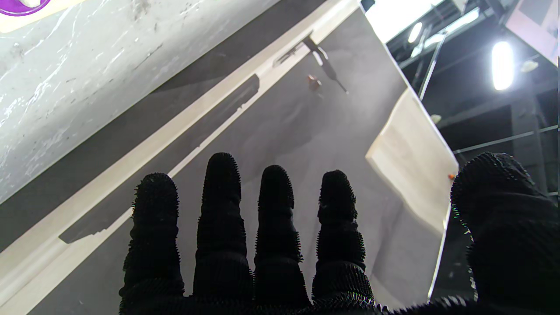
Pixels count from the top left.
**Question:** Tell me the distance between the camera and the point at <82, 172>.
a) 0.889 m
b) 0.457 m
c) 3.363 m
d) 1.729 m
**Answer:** b) 0.457 m

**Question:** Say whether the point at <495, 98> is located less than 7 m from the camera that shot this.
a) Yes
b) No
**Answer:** a) Yes

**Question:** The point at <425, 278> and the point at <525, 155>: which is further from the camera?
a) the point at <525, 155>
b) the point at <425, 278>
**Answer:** a) the point at <525, 155>

